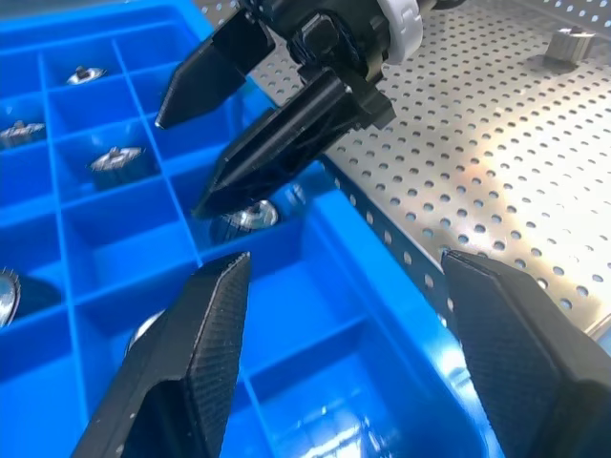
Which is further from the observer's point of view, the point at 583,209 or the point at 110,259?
the point at 583,209

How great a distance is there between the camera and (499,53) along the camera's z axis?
1.302ft

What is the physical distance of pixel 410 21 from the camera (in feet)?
0.46

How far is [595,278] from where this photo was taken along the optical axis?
22.0 cm

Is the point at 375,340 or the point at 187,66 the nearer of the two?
the point at 375,340

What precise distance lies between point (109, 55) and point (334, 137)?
22.8cm

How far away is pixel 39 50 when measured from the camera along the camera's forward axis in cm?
25.6

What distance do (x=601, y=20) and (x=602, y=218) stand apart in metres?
0.33

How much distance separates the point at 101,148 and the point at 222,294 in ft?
0.60

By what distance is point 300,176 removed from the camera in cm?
17.0

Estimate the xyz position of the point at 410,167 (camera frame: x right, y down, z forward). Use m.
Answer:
(0.079, -0.048, 0.284)

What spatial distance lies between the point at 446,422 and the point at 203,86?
0.603 ft

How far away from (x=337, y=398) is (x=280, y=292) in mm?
57

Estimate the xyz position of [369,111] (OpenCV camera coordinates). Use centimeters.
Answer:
(2.4, -4.5, 14.0)

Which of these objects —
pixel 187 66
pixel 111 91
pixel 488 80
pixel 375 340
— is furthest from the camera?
pixel 488 80

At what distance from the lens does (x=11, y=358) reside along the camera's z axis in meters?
0.15

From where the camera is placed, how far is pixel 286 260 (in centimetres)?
19.2

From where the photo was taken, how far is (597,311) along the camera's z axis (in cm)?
20.6

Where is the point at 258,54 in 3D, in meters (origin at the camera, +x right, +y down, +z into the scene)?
(-0.025, -0.091, 0.192)

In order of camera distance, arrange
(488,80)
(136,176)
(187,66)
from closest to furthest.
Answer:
1. (187,66)
2. (136,176)
3. (488,80)

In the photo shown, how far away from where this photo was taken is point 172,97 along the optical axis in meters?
0.19

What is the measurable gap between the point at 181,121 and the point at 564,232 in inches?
9.80

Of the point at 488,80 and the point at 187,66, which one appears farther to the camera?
the point at 488,80
